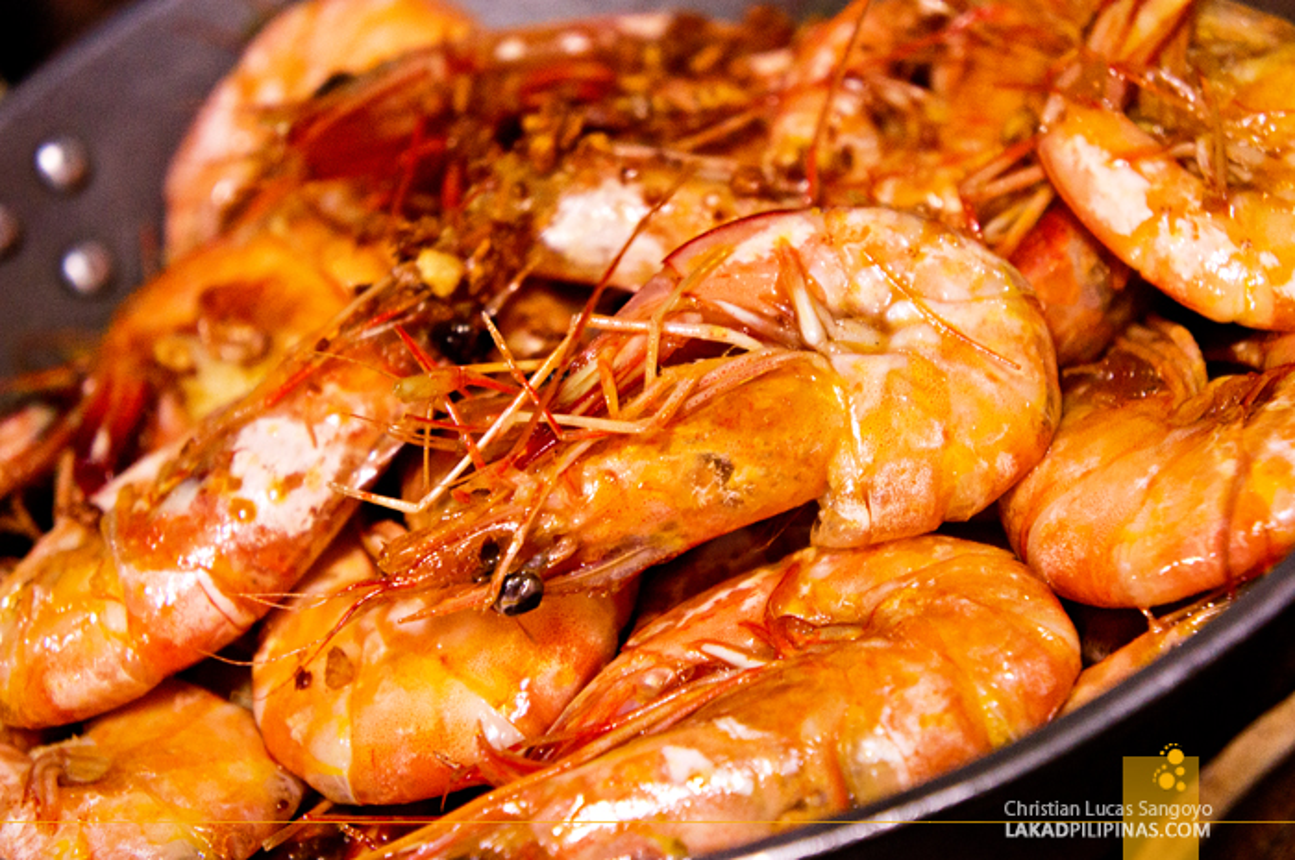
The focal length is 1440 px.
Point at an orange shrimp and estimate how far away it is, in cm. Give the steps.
Position in the image: (764, 420)
Opposite edges: (382, 559), (1036, 309)
Size in the image = sqrt((1036 - 382)**2 + (559 - 309)**2) = 700 px
Physical size ~ 10.0 cm
Distance = focal length * physical size / size in the image = 1440 * 10.0 / 700 = 20.6 cm
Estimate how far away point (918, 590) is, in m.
0.21
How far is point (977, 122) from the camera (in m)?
0.27
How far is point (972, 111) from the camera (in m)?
0.28
